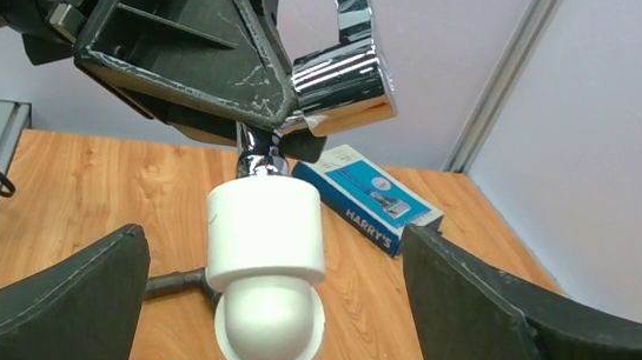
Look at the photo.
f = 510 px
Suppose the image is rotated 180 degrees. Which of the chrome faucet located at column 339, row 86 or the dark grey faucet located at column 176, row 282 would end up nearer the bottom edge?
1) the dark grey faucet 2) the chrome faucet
2
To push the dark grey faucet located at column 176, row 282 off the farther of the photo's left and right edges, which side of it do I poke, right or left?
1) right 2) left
2
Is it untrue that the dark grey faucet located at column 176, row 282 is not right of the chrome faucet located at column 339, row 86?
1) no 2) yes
1
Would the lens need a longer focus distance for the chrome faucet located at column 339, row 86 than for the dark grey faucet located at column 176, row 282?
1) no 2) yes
1
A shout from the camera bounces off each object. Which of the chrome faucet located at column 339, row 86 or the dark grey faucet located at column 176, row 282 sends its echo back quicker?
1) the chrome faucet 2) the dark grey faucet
1
